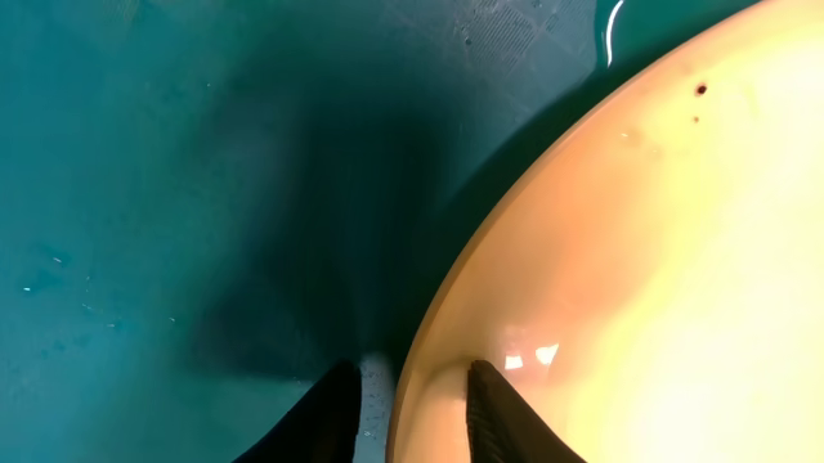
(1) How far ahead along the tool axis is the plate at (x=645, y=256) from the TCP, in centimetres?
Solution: 0.8 centimetres
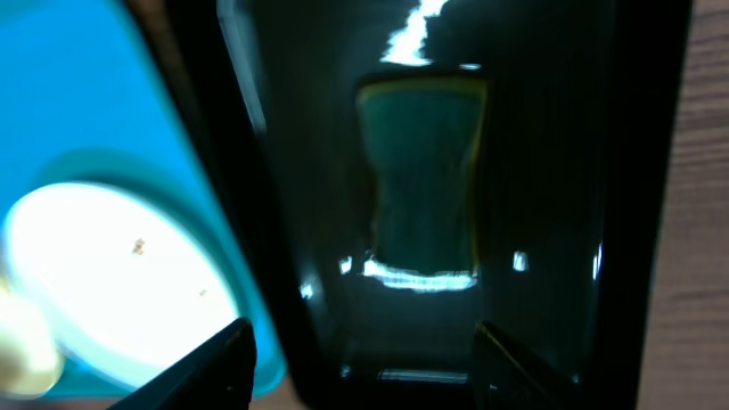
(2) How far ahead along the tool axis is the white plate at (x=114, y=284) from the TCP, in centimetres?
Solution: 16.4 centimetres
